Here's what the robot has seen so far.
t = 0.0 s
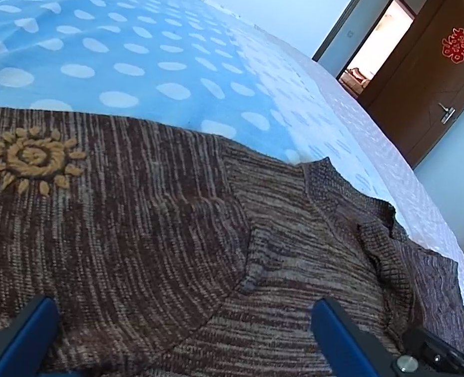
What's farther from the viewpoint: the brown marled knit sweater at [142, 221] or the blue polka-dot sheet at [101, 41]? the blue polka-dot sheet
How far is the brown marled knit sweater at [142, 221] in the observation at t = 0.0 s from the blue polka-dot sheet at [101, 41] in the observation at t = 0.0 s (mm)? around 250mm
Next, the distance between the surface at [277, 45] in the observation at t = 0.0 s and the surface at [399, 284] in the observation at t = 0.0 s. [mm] around 830mm
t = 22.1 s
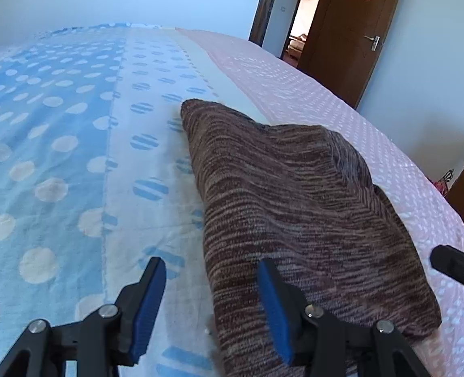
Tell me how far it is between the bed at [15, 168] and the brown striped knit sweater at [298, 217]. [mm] around 258mm
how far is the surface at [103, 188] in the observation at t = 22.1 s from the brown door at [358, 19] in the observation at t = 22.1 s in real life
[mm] around 2514mm
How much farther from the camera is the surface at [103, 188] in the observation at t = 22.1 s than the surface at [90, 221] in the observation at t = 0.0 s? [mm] 54mm
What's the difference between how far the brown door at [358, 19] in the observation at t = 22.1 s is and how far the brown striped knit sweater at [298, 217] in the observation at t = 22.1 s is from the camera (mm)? around 1496mm
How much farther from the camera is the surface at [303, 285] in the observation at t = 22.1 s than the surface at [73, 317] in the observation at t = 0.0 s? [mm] 33mm
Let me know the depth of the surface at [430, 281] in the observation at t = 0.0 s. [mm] around 292mm
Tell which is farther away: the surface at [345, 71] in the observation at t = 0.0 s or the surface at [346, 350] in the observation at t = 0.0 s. the surface at [345, 71] in the observation at t = 0.0 s
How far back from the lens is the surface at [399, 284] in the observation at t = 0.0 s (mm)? around 221mm
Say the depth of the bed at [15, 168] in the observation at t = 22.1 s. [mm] around 172mm
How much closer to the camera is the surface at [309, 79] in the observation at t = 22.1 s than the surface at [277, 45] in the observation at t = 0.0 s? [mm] 185mm
